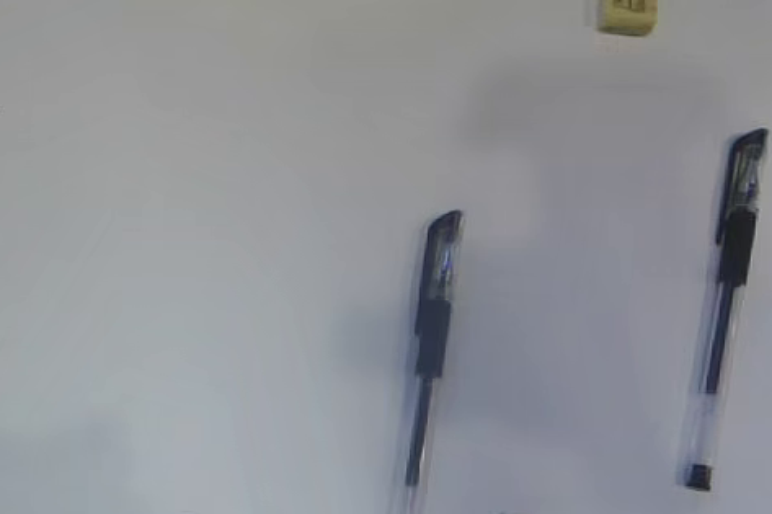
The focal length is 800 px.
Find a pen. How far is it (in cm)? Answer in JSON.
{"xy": [740, 204], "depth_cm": 32.4}
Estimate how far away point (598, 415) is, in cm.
31.1
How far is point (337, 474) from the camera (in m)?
0.305
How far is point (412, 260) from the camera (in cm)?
32.4
